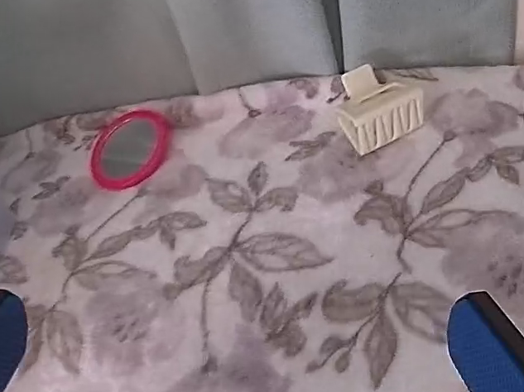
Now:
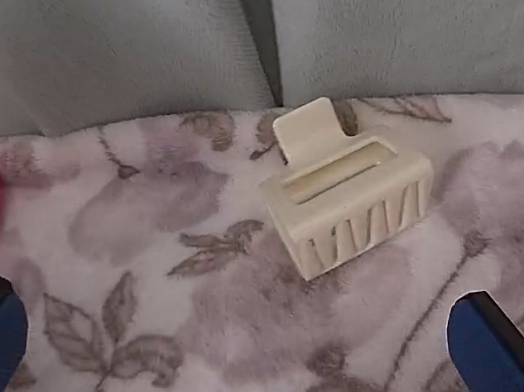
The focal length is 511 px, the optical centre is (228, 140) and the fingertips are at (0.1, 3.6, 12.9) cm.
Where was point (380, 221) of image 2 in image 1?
[397, 121]
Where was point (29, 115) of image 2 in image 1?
[193, 79]
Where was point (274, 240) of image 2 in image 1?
[343, 138]
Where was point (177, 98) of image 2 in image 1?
[285, 70]
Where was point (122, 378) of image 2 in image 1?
[262, 211]
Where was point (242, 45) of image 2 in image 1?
[323, 35]
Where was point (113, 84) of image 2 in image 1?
[249, 58]
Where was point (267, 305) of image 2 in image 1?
[341, 168]
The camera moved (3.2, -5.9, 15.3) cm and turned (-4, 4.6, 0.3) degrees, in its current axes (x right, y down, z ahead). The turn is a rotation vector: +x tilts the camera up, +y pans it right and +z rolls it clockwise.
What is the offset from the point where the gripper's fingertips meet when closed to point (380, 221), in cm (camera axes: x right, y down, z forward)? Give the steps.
In image 1: (397, 121)
Lens distortion: small
With the camera's turn undone = (397, 121) rotated by (4, -4.6, -0.3) degrees = (353, 85)
Shift in y = 85 - 221 = -136 px
Pixels from centre = 85 - 140 = -55 px
Depth = (focal length * move down - pixels from centre * move ahead) / shift = (511 * (-5.9) - (-55) * 15.3) / (-136) = (-3014.9 - (-841.5)) / (-136) = -2173.4 / (-136) = 16.0 cm
Right of the camera: about 4.9 cm
Down from the camera: about 2.6 cm
Offset = (right, down, depth) - fingertips = (4.9, 2.6, 16.0) - (0.1, 3.6, 12.9) = (4.8, -1.0, 3.1) cm
Would closing now pinch that exact spot? no
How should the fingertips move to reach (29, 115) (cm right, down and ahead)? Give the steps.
In image 1: (193, 79)
Lens distortion: too large to triangulate
Estimated depth: about 22.3 cm
Right of the camera: about -9.2 cm
Down from the camera: about -1.2 cm
Offset = (right, down, depth) - fingertips = (-9.2, -1.2, 22.3) - (0.1, 3.6, 12.9) = (-9.3, -4.8, 9.4) cm
Would closing now pinch that exact spot? no
